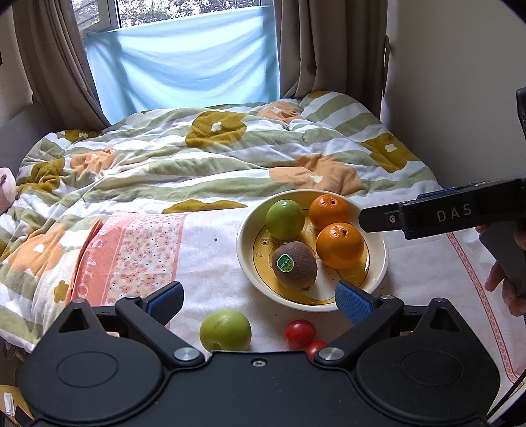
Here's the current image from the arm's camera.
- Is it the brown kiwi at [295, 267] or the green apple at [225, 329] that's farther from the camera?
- the brown kiwi
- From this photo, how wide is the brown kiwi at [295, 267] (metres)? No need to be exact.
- approximately 0.05 m
